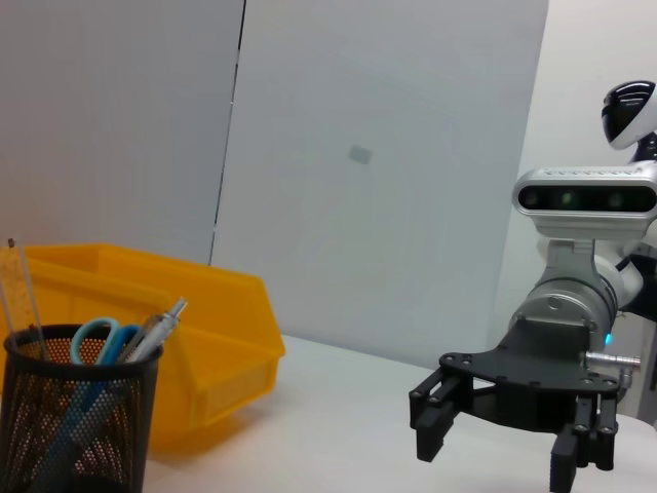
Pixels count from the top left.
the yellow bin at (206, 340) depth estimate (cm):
58.3
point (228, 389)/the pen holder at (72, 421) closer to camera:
pen holder at (72, 421)
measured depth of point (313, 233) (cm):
88.2
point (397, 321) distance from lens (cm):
85.2
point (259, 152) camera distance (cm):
90.1
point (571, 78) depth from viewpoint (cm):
217.7
